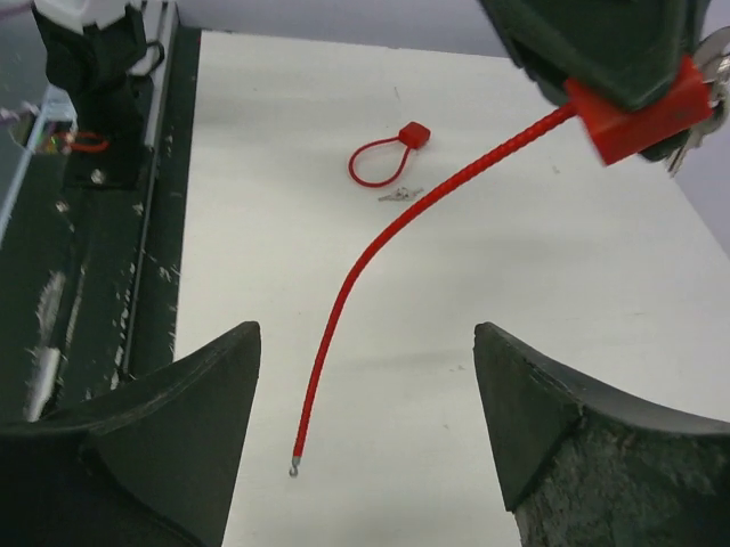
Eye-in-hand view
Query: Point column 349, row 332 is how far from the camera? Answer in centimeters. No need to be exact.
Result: Maybe 44 centimeters.
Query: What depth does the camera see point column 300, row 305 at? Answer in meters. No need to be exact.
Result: It's about 0.45 meters away.
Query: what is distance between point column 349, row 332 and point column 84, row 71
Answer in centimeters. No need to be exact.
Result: Roughly 36 centimeters in a straight line.
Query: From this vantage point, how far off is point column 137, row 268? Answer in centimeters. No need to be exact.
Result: Its depth is about 44 centimeters.
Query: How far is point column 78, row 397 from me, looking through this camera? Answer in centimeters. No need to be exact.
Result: The depth is 36 centimeters.
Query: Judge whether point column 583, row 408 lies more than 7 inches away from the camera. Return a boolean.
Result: false
